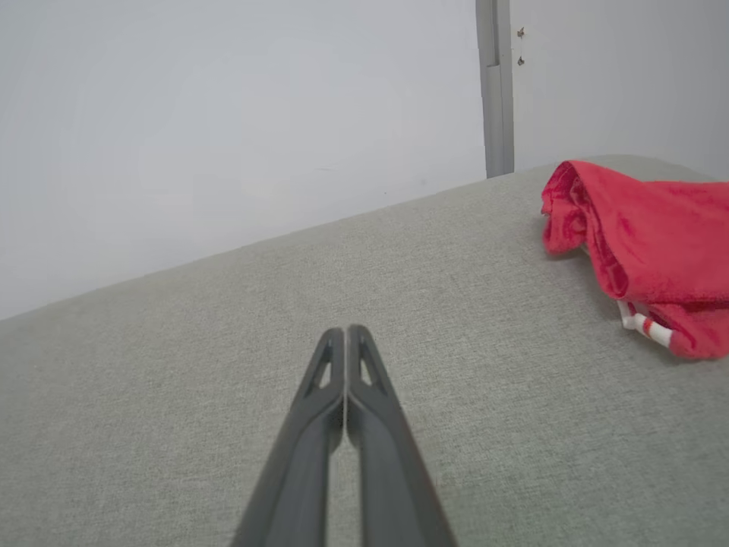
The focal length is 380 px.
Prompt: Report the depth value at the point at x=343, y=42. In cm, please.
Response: 50.3

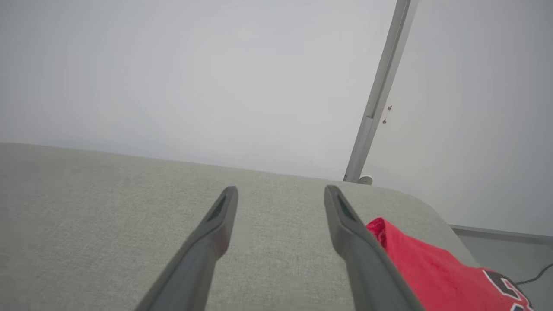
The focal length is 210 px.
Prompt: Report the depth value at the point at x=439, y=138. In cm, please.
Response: 60.9

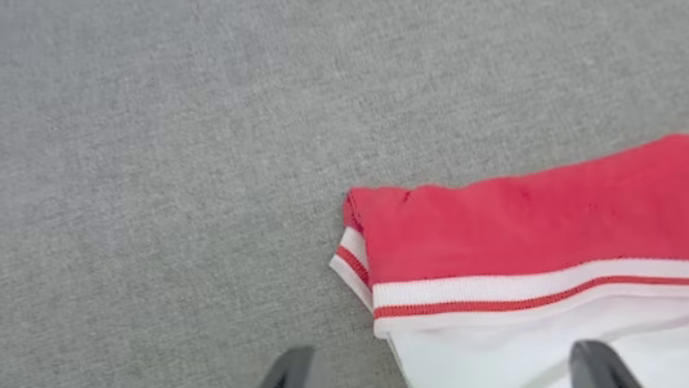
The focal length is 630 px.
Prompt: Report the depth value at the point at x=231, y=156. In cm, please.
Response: 25.6

